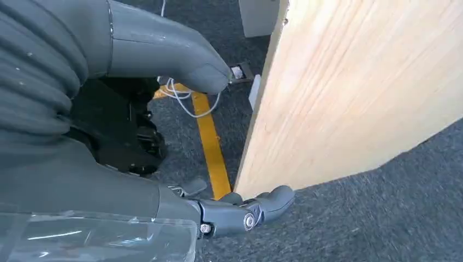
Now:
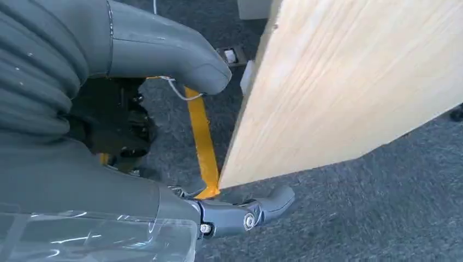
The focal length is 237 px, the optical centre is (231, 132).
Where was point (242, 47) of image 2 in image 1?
[249, 63]
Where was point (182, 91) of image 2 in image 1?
[191, 110]
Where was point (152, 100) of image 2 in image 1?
[161, 119]
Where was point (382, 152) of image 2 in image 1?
[402, 160]
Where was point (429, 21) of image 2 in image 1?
[446, 11]
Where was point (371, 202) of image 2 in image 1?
[395, 215]
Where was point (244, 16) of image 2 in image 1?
[249, 34]
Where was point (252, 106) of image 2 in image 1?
[263, 113]
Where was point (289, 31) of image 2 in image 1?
[298, 28]
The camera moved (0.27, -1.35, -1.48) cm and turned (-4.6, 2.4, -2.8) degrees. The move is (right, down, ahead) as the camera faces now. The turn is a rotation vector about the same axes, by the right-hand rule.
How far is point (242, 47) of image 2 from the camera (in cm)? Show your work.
In image 1: (249, 63)
Lens distortion: small
Corrected for the turn = (249, 63) rotated by (4.6, -2.4, 2.8) degrees = (243, 43)
Disparity in y = 43 - 47 = -4 px, too small to triangulate
Depth ≈ 105.6 cm
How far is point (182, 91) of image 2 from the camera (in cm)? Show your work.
In image 1: (191, 110)
Lens distortion: small
Corrected for the turn = (191, 110) rotated by (4.6, -2.4, 2.8) degrees = (182, 88)
Disparity in y = 88 - 91 = -3 px, too small to triangulate
Depth ≈ 89.4 cm
